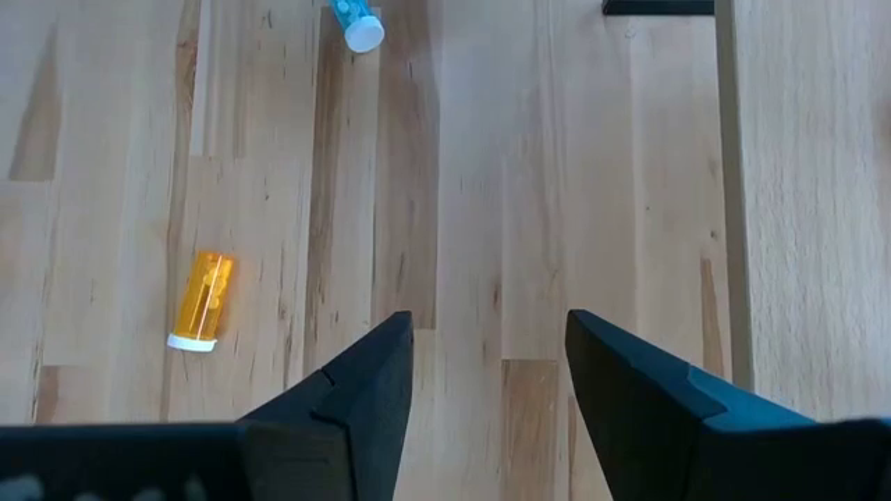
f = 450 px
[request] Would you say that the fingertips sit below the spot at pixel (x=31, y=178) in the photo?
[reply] yes
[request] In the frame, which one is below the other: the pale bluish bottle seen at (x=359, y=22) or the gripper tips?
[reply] the gripper tips
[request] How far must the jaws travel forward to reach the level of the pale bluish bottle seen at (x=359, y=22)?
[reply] 0.241 metres
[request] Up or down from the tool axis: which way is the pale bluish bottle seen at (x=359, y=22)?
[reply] up
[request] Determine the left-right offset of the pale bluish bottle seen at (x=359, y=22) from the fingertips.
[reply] 0.075 metres left
